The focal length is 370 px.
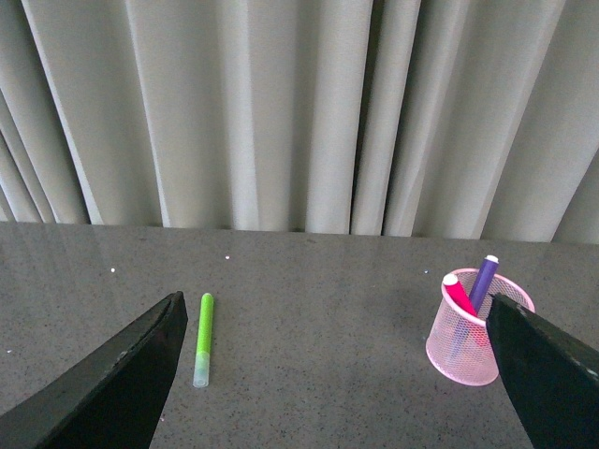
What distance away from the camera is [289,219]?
68.2cm

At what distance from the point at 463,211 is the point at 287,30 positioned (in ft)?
1.37

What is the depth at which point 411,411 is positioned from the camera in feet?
1.24

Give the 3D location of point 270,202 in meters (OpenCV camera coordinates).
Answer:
(-0.048, -0.047, 0.636)

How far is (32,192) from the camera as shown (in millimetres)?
611

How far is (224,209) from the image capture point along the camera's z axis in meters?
0.68

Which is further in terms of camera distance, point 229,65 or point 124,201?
point 124,201

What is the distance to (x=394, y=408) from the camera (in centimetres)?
37.9

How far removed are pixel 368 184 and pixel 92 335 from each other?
1.471ft

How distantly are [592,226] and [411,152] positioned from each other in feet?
1.29

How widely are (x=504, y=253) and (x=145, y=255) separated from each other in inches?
23.57

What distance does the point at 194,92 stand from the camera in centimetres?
55.3

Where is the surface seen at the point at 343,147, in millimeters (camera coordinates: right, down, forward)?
(69, -127, 575)

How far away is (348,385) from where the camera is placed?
399 millimetres

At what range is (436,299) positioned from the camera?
20.82 inches

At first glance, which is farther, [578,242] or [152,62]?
[578,242]

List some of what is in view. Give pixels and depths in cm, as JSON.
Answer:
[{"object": "cup", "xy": [463, 341], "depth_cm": 38.0}]

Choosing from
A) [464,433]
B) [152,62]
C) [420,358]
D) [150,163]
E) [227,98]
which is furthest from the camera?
[150,163]
